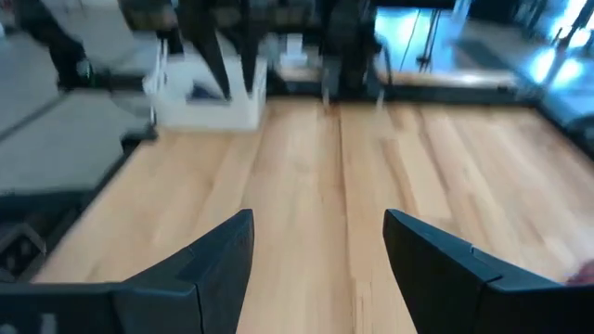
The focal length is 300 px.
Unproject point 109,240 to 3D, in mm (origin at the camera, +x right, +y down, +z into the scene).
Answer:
(-215, 84, 346)

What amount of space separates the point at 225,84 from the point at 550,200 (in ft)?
1.459

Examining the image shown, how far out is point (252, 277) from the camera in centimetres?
31.2

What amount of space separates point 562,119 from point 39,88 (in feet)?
11.020

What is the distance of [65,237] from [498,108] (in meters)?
0.755

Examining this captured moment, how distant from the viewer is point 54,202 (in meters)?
0.378

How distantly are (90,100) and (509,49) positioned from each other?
4.213 meters

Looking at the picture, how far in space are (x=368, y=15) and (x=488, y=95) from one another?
302 mm

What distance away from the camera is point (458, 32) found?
3.803 meters

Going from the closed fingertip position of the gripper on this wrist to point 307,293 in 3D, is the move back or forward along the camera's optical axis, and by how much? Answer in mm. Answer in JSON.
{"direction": "forward", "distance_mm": 189}

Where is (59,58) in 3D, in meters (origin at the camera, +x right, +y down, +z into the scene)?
(-0.481, -0.226, 0.606)

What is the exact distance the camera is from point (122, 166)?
0.452 m

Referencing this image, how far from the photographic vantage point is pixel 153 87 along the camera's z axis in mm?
518

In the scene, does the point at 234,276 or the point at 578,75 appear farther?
the point at 578,75

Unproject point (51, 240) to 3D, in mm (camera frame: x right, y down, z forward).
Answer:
(-279, 83, 339)

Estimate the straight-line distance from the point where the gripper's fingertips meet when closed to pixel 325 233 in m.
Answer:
0.256

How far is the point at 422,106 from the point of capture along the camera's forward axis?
60.3cm

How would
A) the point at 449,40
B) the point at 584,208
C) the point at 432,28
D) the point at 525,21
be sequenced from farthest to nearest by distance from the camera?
the point at 525,21
the point at 449,40
the point at 432,28
the point at 584,208

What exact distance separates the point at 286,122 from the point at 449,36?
3.984 metres

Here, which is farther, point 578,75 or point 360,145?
point 578,75

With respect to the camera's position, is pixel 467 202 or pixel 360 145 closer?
pixel 467 202

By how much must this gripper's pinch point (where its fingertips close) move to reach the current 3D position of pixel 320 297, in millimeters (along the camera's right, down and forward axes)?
(15, 109, 186)

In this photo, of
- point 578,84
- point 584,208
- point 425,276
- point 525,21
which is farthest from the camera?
point 525,21

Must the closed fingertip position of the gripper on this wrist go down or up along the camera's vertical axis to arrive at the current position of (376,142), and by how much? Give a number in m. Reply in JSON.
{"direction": "up", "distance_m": 0.063}

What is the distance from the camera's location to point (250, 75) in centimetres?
29.4

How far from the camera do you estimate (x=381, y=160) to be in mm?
464

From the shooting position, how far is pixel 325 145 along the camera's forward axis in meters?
0.497
